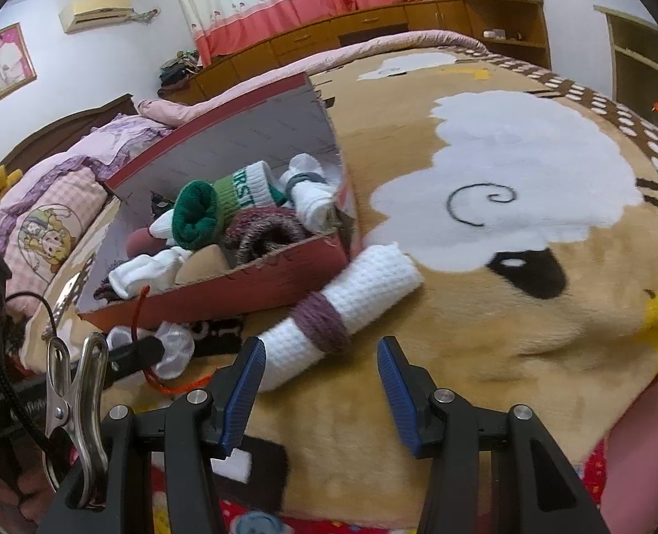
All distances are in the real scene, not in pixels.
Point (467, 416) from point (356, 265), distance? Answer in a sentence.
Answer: The Euclidean distance from point (467, 416) to point (356, 265) measures 3.5 inches.
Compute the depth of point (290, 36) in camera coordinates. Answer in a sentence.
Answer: Point (290, 36) has a depth from the camera of 65.6 inches.
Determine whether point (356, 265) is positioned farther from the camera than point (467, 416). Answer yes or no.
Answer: Yes
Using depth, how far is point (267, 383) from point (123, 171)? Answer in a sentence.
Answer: Point (267, 383) and point (123, 171) sit about 11.5 inches from each other.
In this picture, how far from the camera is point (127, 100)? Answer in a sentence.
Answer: Point (127, 100) is at a depth of 58.2 inches.
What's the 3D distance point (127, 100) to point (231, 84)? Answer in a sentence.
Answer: Between point (127, 100) and point (231, 84), the distance is 36.4 inches.
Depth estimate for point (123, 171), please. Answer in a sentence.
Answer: Judging by eye, point (123, 171) is 9.6 inches from the camera.
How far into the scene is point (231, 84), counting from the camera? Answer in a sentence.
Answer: Point (231, 84) is at a depth of 76.7 inches.
